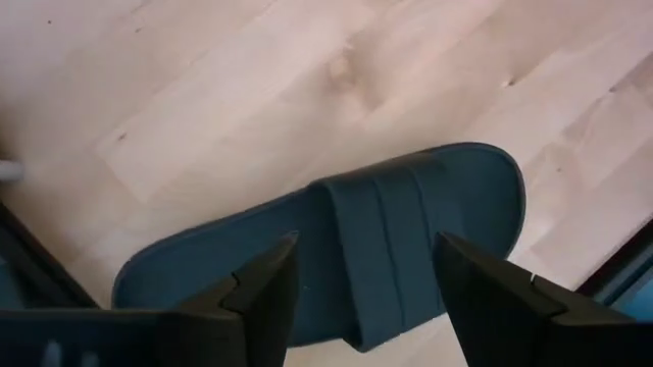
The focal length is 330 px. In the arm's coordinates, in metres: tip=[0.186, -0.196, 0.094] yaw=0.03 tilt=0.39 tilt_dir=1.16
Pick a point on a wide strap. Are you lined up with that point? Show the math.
Wide strap: at (395, 203)
Spot straight below the gripper: (337, 229)
Error right in the image: about 0.029 m
Error up in the image: about 0.011 m
Image right, in the arm's axes = (cos(yaw), sin(yaw)) = (cos(0.03), sin(0.03)) = (1.000, 0.030)
Image up, in the arm's axes = (-sin(yaw), cos(yaw)) = (-0.030, 1.000)
Move = error right * image right + error up * image up = 0.029 * (1.000, 0.030) + 0.011 * (-0.030, 1.000) = (0.029, 0.012) m
New position = tip + move = (0.186, -0.196) + (0.029, 0.012) = (0.215, -0.184) m
Distance to move = sqrt(0.029^2 + 0.012^2) = 0.031 m
Lined up (within 0.02 m)? 0.031 >= 0.02, so no
